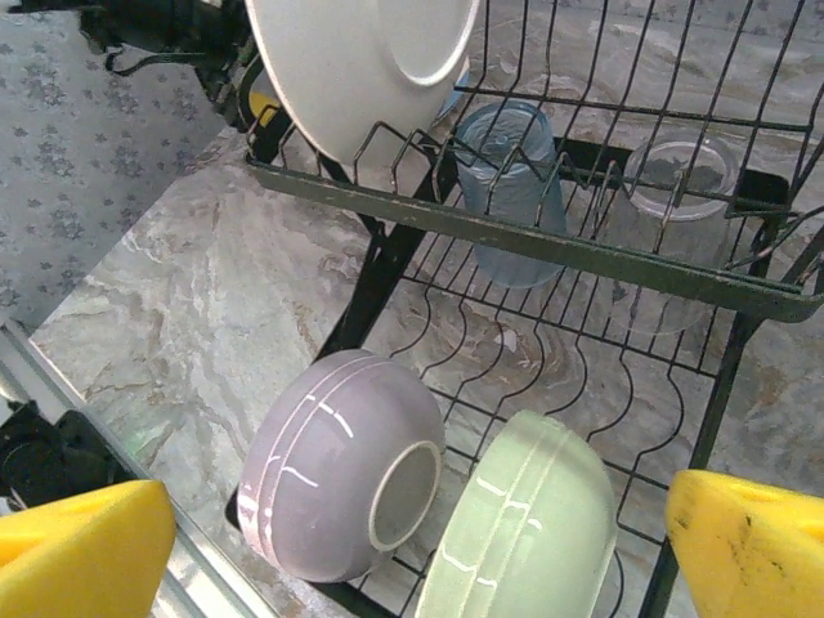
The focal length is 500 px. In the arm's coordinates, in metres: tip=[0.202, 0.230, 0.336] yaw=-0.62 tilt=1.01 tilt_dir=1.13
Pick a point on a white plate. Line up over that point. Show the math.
White plate: at (353, 65)
Where the gripper would land: (518, 560)
Error right in the picture ≈ -0.030 m
Error up in the picture ≈ 0.179 m
Picture right, in the arm's axes = (cos(yaw), sin(yaw)) = (cos(-0.62), sin(-0.62)) = (0.814, -0.581)
Picture up, in the arm's axes = (-sin(yaw), cos(yaw)) = (0.581, 0.814)
Move = error right × picture right + error up × picture up = -0.030 × (0.814, -0.581) + 0.179 × (0.581, 0.814) = (0.080, 0.163) m
Target = tip + move = (0.202, 0.230) + (0.080, 0.163) = (0.282, 0.393) m
Length of the move = √(0.080² + 0.163²) = 0.182 m
Lined up before moving (within 0.02 m)? 0.182 ≥ 0.02, so no
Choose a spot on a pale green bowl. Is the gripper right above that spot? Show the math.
Pale green bowl: at (528, 543)
Where the gripper would land: (518, 560)
Error right in the picture ≈ 0.005 m
Error up in the picture ≈ 0.007 m
Picture right, in the arm's axes = (cos(yaw), sin(yaw)) = (cos(-0.62), sin(-0.62)) = (0.814, -0.581)
Picture up, in the arm's axes = (-sin(yaw), cos(yaw)) = (0.581, 0.814)
Move = error right × picture right + error up × picture up = 0.005 × (0.814, -0.581) + 0.007 × (0.581, 0.814) = (0.008, 0.003) m
Target = tip + move = (0.202, 0.230) + (0.008, 0.003) = (0.210, 0.233) m
Length of the move = √(0.008² + 0.003²) = 0.009 m
Lined up (within 0.02 m)? 0.009 < 0.02, so yes
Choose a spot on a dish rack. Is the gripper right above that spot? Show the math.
Dish rack: at (419, 267)
Where the gripper would land: (518, 560)
Error right in the picture ≈ -0.083 m
Error up in the picture ≈ 0.280 m
Picture right, in the arm's axes = (cos(yaw), sin(yaw)) = (cos(-0.62), sin(-0.62)) = (0.814, -0.581)
Picture up, in the arm's axes = (-sin(yaw), cos(yaw)) = (0.581, 0.814)
Move = error right × picture right + error up × picture up = -0.083 × (0.814, -0.581) + 0.280 × (0.581, 0.814) = (0.095, 0.276) m
Target = tip + move = (0.202, 0.230) + (0.095, 0.276) = (0.297, 0.506) m
Length of the move = √(0.095² + 0.276²) = 0.292 m
Lined up (within 0.02 m)? 0.292 ≥ 0.02, so no
